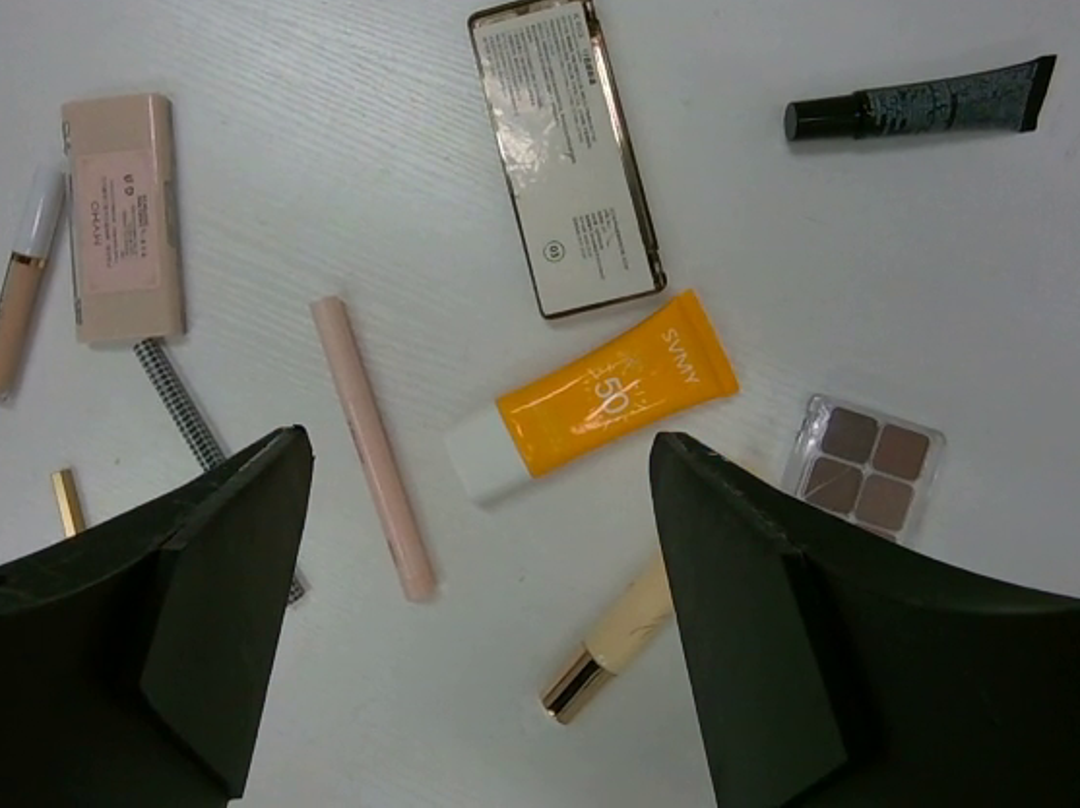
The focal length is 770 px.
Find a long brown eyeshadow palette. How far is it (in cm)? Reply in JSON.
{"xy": [863, 464], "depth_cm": 29.6}
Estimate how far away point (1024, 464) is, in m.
0.295
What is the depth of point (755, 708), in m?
0.090
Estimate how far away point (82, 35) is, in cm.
33.2
